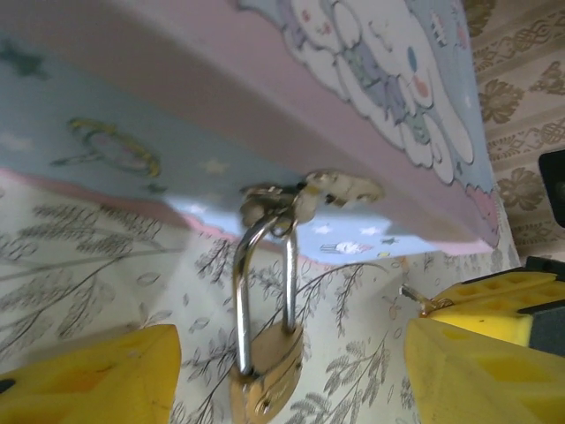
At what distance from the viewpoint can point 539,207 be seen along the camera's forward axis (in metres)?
0.517

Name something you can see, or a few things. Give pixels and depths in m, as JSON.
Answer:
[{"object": "padlock", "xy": [269, 382], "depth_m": 0.104}, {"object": "tin", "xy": [133, 106], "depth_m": 0.053}]

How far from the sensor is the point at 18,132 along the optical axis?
2.54 inches

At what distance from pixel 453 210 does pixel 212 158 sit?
0.068m

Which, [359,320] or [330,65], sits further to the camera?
[359,320]

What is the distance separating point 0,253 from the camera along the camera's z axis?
3.19 inches

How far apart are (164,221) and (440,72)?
0.346 ft

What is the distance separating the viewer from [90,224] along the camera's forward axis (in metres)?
0.097

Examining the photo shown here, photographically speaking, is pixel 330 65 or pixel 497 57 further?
pixel 497 57

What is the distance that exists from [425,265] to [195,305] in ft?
0.634

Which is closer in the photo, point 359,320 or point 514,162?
point 359,320

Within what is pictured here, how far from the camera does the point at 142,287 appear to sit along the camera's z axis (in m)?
0.103

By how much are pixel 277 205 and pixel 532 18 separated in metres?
0.594

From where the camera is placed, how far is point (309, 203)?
8.8 cm

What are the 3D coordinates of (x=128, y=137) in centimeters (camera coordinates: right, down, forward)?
(-2.9, -1.4, 6.3)

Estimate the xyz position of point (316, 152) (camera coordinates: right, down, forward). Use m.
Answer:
(0.006, -0.011, 0.062)

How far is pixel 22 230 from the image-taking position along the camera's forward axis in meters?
0.085

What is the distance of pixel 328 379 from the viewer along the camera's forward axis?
153mm
